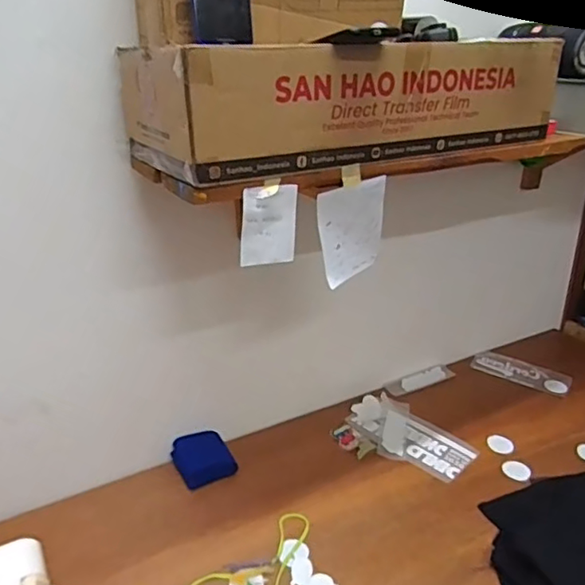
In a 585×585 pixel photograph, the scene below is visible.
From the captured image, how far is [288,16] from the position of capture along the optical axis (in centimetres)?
77.0

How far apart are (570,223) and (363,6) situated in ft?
3.445

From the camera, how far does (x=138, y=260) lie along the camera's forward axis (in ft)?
3.521

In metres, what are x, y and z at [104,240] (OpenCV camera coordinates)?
(-0.347, -0.096, 1.033)

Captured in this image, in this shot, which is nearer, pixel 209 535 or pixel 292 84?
pixel 292 84

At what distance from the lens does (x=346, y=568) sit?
38.03 inches

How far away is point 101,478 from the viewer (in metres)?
1.138

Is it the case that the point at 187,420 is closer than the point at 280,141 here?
No

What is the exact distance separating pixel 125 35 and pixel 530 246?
119.2 cm

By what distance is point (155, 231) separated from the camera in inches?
41.90

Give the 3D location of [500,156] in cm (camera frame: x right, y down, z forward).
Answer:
(33.7, -22.0, 90.9)

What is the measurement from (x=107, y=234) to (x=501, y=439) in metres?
0.949

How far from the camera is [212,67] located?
63.7 cm

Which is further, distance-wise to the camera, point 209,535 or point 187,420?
point 187,420

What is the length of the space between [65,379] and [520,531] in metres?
0.892

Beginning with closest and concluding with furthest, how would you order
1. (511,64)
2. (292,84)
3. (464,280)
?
(292,84), (511,64), (464,280)

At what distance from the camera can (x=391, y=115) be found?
77.9cm

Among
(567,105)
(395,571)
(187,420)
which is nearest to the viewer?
(395,571)

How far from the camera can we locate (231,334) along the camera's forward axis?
123.9 centimetres

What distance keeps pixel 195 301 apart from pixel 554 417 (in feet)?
2.921

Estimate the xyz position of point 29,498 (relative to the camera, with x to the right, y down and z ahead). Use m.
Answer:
(-0.505, 0.395, 1.076)

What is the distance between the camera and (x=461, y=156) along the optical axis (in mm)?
868

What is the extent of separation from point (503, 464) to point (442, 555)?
0.987 feet
